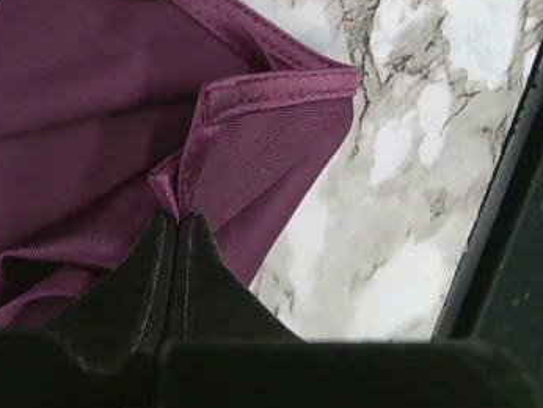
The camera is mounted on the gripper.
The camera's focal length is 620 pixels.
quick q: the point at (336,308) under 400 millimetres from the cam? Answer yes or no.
Yes
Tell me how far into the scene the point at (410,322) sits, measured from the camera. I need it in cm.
About 22.6 centimetres.
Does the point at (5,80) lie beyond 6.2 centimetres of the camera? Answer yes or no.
Yes
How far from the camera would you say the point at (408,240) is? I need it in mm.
The depth is 216 millimetres.
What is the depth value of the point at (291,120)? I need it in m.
That's 0.155 metres.
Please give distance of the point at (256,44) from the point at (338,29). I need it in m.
~0.032 metres
